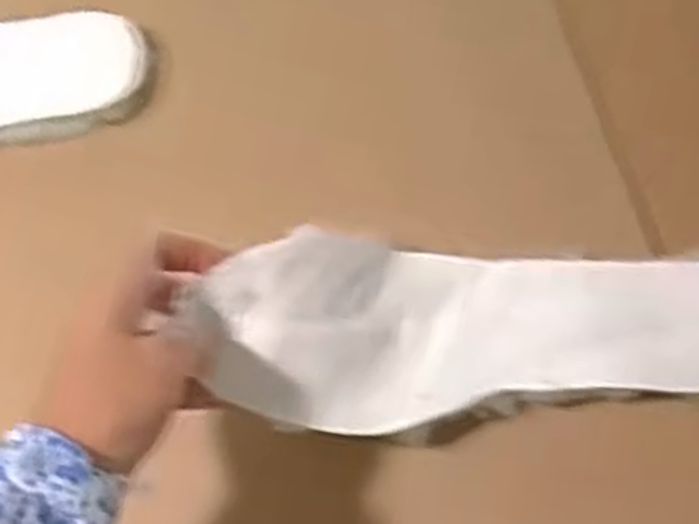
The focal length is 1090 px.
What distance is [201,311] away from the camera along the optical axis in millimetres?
480

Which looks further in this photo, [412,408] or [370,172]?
[370,172]

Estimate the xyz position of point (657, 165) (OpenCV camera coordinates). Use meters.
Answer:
(0.166, -0.052, 0.574)

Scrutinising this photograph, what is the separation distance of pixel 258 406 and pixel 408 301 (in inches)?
3.48

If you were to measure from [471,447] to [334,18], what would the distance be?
0.258 meters

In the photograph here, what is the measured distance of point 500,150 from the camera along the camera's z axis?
0.585 meters

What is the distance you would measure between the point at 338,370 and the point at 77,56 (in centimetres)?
23.3

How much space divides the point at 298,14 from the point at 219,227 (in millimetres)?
130

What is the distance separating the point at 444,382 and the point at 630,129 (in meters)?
0.187

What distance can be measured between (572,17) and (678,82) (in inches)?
2.71

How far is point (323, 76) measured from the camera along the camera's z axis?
2.020 feet

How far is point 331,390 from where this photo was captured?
1.612ft

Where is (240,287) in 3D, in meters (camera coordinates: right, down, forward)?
(-0.048, 0.012, 0.493)

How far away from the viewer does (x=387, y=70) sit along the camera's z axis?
0.610 metres

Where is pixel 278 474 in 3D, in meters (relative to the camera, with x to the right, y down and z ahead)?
(-0.033, 0.102, 0.518)

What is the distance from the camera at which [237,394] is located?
48.0 centimetres

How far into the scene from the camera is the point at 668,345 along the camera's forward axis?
0.489m

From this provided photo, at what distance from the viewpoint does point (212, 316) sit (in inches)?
19.09

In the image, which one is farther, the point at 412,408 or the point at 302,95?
the point at 302,95

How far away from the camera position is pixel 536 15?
0.599 meters
